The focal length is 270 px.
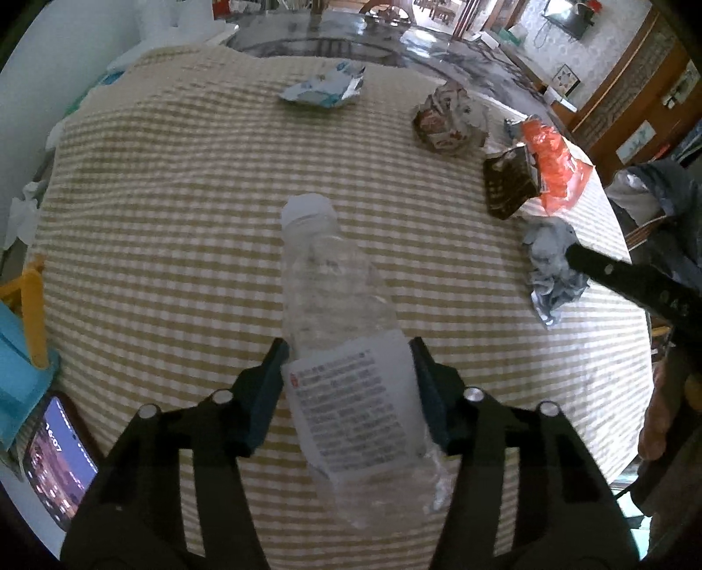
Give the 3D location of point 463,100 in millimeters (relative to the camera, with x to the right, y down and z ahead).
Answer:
(96, -147, 177)

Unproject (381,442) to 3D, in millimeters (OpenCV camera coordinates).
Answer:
(12, 63, 87)

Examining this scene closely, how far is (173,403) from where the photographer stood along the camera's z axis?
0.118 metres

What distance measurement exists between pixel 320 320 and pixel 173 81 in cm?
29.2

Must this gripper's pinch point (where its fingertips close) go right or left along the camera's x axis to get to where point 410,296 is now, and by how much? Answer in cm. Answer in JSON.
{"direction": "right", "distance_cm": 3.8}

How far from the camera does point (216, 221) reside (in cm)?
16.2

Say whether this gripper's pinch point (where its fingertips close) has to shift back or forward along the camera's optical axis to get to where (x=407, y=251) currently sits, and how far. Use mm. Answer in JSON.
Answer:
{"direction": "forward", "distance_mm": 44}

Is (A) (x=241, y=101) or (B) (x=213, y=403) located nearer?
(B) (x=213, y=403)

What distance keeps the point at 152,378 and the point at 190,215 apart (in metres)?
0.110

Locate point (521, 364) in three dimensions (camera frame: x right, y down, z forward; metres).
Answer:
(0.124, 0.064, 0.158)

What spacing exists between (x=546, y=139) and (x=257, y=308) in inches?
11.85

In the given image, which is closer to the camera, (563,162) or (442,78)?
(563,162)

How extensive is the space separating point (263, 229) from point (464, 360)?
5.97 inches

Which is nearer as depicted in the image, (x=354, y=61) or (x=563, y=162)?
(x=563, y=162)

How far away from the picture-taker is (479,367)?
6.04 inches

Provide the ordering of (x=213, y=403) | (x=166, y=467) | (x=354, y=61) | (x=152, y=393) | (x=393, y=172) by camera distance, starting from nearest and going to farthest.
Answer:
(x=166, y=467) < (x=213, y=403) < (x=152, y=393) < (x=393, y=172) < (x=354, y=61)

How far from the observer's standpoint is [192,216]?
0.160 metres

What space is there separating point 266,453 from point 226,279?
4.05 inches

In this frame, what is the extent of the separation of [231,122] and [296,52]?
0.182 meters

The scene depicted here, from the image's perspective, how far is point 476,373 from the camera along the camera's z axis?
152 mm

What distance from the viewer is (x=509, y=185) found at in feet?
0.601

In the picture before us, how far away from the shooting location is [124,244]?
0.144m

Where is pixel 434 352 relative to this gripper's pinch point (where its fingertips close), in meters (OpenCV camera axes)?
(0.052, 0.012, 0.022)

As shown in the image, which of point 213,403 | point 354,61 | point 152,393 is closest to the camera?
point 213,403

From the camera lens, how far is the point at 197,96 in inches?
7.26

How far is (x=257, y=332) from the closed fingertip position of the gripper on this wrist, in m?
0.052

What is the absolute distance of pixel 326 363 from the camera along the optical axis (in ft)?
0.328
